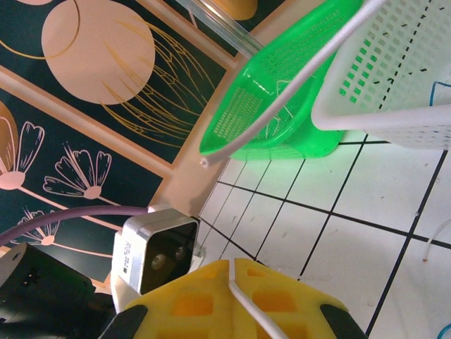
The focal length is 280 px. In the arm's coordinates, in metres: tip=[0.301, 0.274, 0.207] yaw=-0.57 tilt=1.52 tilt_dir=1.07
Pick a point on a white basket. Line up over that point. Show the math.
White basket: at (385, 88)
Where the gripper would land: below the image
Error right in the image ≈ 0.102 m
Error up in the image ≈ 0.235 m
Image right, in the arm's axes = (cos(yaw), sin(yaw)) = (cos(-0.57), sin(-0.57)) = (0.842, -0.540)
Image up, in the arm's axes = (-sin(yaw), cos(yaw)) = (0.540, 0.842)
Move = error right × image right + error up × image up = 0.102 × (0.842, -0.540) + 0.235 × (0.540, 0.842) = (0.213, 0.143) m
Goal = tip + move = (0.301, 0.274) + (0.213, 0.143) = (0.514, 0.417) m
Length of the move = √(0.213² + 0.143²) = 0.257 m
Lined up already (within 0.02 m)? 0.257 ≥ 0.02, so no
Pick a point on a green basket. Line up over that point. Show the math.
Green basket: at (290, 135)
Where the gripper would land: below the image
Error right in the image ≈ -0.002 m
Error up in the image ≈ 0.254 m
Image right, in the arm's axes = (cos(yaw), sin(yaw)) = (cos(-0.57), sin(-0.57)) = (0.842, -0.540)
Image up, in the arm's axes = (-sin(yaw), cos(yaw)) = (0.540, 0.842)
Move = error right × image right + error up × image up = -0.002 × (0.842, -0.540) + 0.254 × (0.540, 0.842) = (0.135, 0.215) m
Goal = tip + move = (0.301, 0.274) + (0.135, 0.215) = (0.436, 0.489) m
Length of the move = √(0.135² + 0.215²) = 0.254 m
Lined up already (within 0.02 m)? 0.254 ≥ 0.02, so no
